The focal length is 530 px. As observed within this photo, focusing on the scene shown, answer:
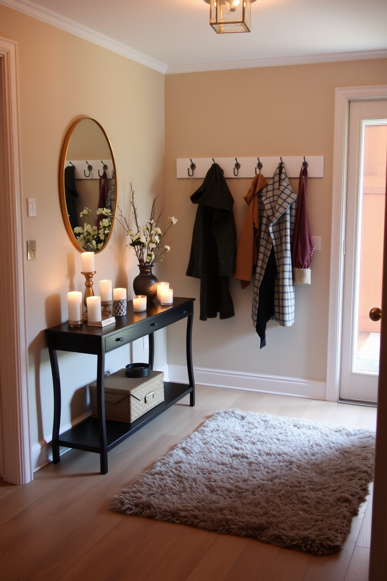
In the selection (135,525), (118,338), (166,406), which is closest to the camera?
(135,525)

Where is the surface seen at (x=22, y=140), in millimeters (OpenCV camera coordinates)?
(-841, -736, 2594)

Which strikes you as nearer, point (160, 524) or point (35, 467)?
point (160, 524)

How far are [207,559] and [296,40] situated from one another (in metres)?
2.86

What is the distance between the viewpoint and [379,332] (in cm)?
381

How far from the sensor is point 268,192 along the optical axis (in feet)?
12.1

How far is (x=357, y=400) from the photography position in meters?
3.82

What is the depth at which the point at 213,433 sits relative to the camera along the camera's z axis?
3.22 metres

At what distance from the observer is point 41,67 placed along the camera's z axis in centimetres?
270

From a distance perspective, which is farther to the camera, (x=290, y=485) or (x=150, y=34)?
(x=150, y=34)

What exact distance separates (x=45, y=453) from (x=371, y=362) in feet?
7.54

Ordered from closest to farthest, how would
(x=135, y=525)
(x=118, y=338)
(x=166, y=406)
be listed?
(x=135, y=525), (x=118, y=338), (x=166, y=406)

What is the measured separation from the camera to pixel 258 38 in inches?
125

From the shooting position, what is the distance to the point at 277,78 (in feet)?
12.1

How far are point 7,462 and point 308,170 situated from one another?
8.63 ft

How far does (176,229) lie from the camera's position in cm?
409

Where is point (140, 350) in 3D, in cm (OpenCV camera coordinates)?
(-38, 43, 385)

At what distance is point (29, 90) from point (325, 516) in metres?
2.45

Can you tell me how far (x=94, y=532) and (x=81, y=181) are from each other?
1.83m

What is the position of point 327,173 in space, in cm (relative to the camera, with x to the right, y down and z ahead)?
(92, -80, 365)

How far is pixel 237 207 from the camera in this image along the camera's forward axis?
3895mm

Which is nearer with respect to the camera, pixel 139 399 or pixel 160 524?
pixel 160 524

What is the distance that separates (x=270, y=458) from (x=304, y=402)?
3.34 feet
